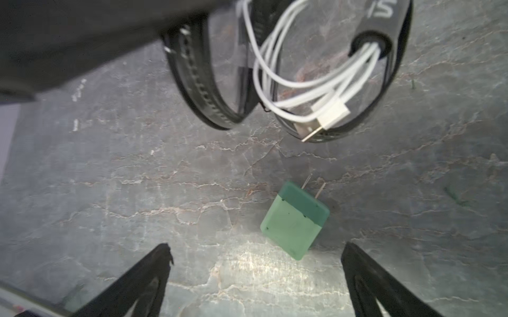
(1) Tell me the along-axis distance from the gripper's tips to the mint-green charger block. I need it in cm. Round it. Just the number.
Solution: 4
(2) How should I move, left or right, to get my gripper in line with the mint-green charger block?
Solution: right
